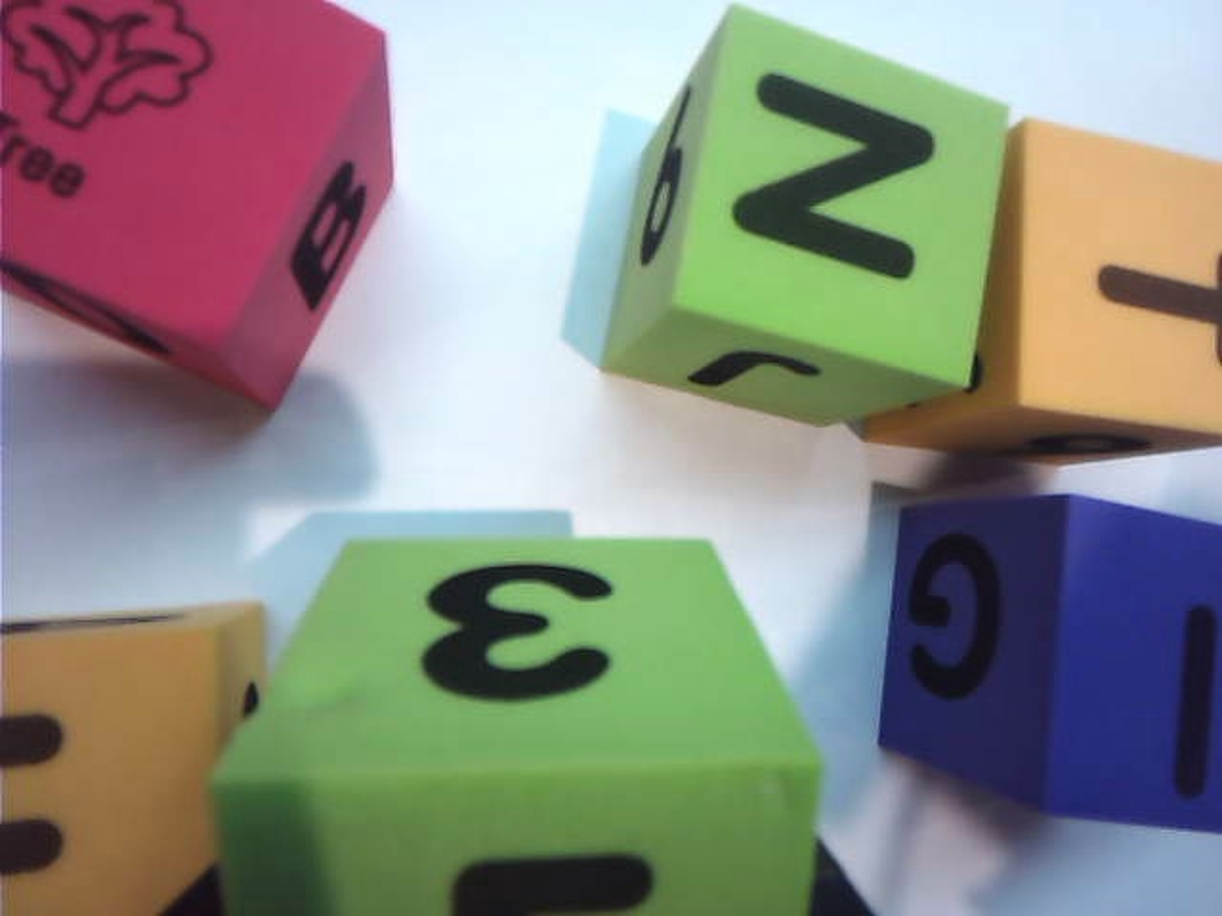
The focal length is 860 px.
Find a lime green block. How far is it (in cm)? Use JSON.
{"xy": [503, 726], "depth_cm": 7.5}
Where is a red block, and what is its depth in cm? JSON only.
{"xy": [197, 147], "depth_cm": 11.2}
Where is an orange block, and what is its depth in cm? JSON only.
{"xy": [125, 705], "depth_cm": 10.5}
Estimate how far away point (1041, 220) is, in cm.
14.5
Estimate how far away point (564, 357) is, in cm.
17.4
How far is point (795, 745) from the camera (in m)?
0.075
